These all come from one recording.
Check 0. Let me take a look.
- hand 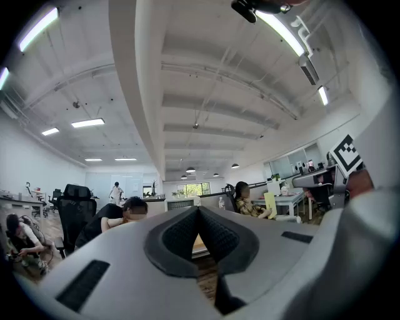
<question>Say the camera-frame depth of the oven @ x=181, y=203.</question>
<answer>1.03 metres from the camera.</answer>
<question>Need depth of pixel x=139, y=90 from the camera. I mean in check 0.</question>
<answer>Pixel x=139, y=90 sits about 0.79 metres away.</answer>
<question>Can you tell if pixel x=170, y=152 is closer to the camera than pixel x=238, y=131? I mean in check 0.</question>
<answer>No</answer>
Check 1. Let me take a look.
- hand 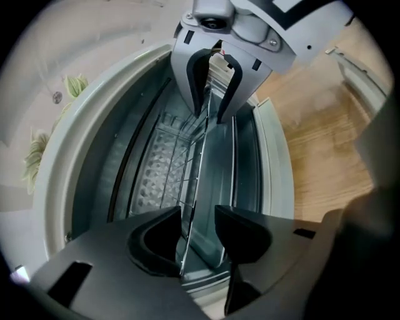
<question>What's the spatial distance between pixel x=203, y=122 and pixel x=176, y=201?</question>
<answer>approx 0.25 metres</answer>
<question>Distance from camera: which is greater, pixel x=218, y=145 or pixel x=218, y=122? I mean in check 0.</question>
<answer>The more distant is pixel x=218, y=145.</answer>
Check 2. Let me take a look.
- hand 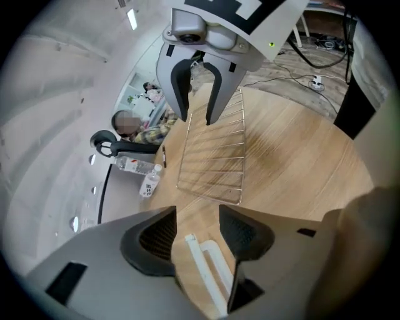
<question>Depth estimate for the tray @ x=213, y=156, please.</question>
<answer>The tray @ x=213, y=156 sits about 0.23 metres away.</answer>
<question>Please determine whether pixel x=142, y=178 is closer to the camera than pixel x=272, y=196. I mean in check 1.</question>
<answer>No</answer>
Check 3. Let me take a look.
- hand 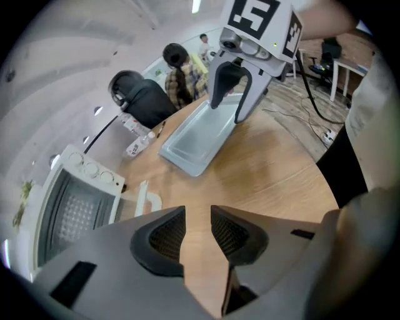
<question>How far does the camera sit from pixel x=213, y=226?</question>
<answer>Its depth is about 0.09 metres.</answer>
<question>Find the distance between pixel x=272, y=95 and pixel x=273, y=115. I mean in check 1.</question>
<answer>Straight line: 0.10 metres.</answer>
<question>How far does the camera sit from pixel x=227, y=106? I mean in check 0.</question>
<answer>It's roughly 2.91 metres from the lens.</answer>
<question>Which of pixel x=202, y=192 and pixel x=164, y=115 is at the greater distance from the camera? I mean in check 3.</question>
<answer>It's pixel x=164, y=115.</answer>
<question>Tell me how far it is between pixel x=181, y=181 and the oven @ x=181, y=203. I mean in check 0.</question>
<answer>Just about 5.10 metres.</answer>
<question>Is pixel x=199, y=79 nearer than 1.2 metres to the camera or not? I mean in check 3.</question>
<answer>Yes</answer>
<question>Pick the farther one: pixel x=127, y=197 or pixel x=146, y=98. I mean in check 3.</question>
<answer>That would be pixel x=146, y=98.</answer>
